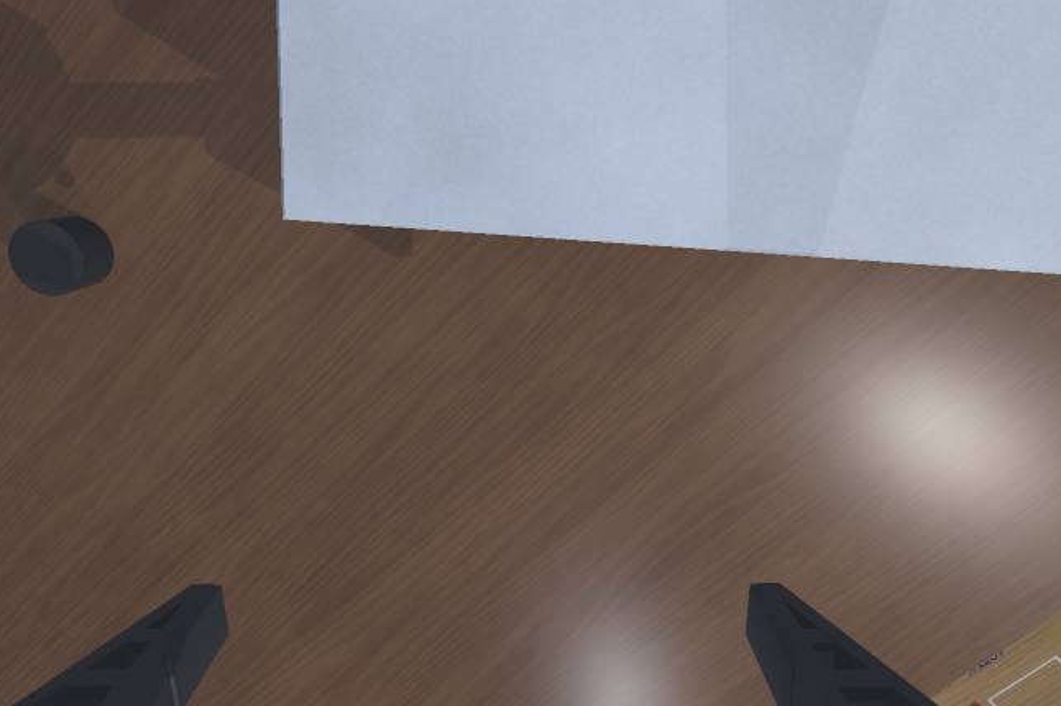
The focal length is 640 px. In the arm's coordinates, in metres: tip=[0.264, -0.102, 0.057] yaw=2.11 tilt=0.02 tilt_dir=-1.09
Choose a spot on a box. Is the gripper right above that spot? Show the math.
Box: pixel (759, 84)
Going straight down, the gripper lands at: (511, 396)
Error right in the image ≈ 0.052 m
Error up in the image ≈ 0.101 m
Image right, in the arm's axes = (cos(yaw), sin(yaw)) = (cos(2.11), sin(2.11)) = (-0.513, 0.858)
Image up, in the arm's axes = (-sin(yaw), cos(yaw)) = (-0.858, -0.513)
Move = error right * image right + error up * image up = 0.052 * (-0.513, 0.858) + 0.101 * (-0.858, -0.513) = (-0.113, -0.007) m
Target = tip + move = (0.264, -0.102) + (-0.113, -0.007) = (0.151, -0.109) m
Distance to move = sqrt((-0.113)^2 + (-0.007)^2) = 0.113 m
Lined up (within 0.02 m)? 0.113 >= 0.02, so no
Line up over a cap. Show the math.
Cap: pixel (61, 255)
Going straight down, the gripper lands at: (511, 396)
Error right in the image ≈ -0.150 m
Error up in the image ≈ 0.057 m
Image right, in the arm's axes = (cos(yaw), sin(yaw)) = (cos(2.11), sin(2.11)) = (-0.513, 0.858)
Image up, in the arm's axes = (-sin(yaw), cos(yaw)) = (-0.858, -0.513)
Move = error right * image right + error up * image up = -0.150 * (-0.513, 0.858) + 0.057 * (-0.858, -0.513) = (0.028, -0.158) m
Target = tip + move = (0.264, -0.102) + (0.028, -0.158) = (0.292, -0.260) m
Distance to move = sqrt(0.028^2 + (-0.158)^2) = 0.160 m
Lined up already (within 0.02 m)? 0.160 >= 0.02, so no
